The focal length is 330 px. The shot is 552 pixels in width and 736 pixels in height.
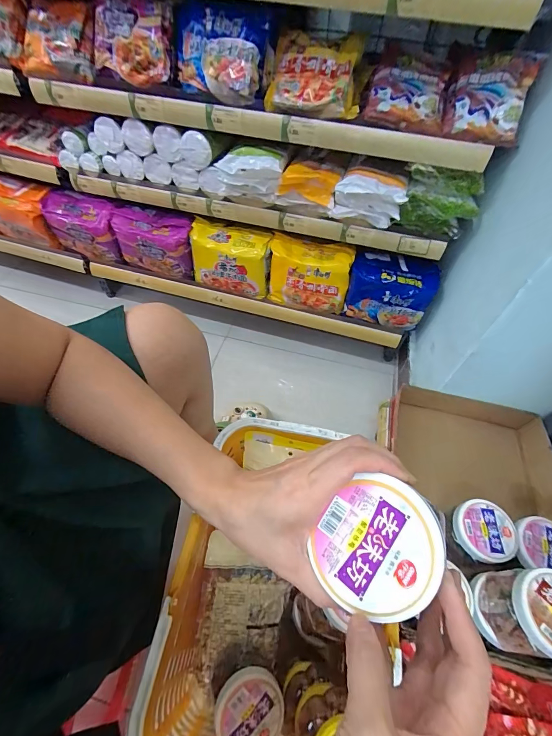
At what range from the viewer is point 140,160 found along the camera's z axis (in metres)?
0.722

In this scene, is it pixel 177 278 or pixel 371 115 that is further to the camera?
pixel 177 278

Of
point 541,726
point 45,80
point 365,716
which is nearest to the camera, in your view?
point 365,716

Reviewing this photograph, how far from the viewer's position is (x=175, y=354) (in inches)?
14.52

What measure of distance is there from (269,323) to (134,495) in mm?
695

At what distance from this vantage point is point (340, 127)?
570 mm

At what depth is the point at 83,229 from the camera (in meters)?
0.824

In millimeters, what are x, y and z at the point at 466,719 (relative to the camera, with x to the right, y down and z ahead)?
(94, 174, 162)

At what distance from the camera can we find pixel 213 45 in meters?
0.543

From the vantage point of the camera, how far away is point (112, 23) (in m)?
0.553

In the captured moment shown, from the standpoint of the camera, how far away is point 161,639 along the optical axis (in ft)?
1.278

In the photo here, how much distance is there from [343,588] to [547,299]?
482 millimetres

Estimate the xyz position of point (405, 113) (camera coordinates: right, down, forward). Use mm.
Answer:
(217, -427, 550)

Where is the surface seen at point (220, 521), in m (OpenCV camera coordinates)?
(-0.042, 0.117, 0.250)

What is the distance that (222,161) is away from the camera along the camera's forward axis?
655 mm

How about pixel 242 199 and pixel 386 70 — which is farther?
pixel 242 199

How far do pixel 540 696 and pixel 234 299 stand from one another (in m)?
0.906

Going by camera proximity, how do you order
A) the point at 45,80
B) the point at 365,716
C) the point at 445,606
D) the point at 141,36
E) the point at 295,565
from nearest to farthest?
the point at 365,716, the point at 445,606, the point at 295,565, the point at 141,36, the point at 45,80

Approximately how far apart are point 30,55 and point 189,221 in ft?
1.247

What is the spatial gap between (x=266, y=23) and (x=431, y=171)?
365mm

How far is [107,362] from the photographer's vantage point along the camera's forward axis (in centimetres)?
30.8

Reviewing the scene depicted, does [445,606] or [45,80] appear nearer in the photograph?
[445,606]

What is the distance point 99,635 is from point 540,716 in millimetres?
572
